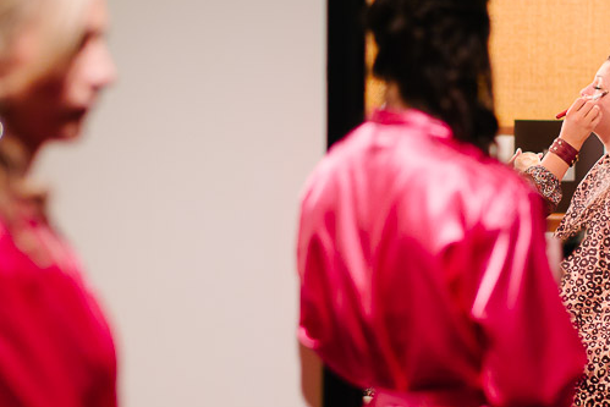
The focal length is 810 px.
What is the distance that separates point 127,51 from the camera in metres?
1.07

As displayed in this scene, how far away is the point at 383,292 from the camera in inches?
34.4

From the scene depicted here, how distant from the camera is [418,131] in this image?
0.89m

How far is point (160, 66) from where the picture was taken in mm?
1075

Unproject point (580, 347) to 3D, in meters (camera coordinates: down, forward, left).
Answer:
(0.16, 0.89, -0.31)

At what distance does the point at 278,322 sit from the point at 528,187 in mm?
400

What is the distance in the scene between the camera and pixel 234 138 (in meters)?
1.09

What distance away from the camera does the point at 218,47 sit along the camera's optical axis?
3.56ft

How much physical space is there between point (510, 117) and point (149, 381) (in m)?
2.11

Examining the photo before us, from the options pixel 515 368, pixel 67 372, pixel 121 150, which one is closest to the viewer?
pixel 67 372

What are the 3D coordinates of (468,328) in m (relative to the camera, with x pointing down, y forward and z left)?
(0.14, 0.87, -0.18)

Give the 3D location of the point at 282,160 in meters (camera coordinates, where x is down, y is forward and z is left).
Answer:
(-0.06, 1.10, 0.03)

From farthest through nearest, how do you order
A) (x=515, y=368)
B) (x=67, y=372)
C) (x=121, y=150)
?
(x=121, y=150)
(x=515, y=368)
(x=67, y=372)

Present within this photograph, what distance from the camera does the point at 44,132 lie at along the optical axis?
0.72 metres

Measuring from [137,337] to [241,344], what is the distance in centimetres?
14

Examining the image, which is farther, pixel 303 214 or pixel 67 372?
pixel 303 214

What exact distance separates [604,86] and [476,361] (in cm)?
165

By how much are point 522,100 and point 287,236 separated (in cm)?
202

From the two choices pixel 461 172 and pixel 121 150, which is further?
pixel 121 150

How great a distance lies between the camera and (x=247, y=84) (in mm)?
1090

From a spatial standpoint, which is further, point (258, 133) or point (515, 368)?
point (258, 133)

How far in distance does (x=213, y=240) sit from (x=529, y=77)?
2.09m

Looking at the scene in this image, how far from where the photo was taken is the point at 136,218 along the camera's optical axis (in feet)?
3.57
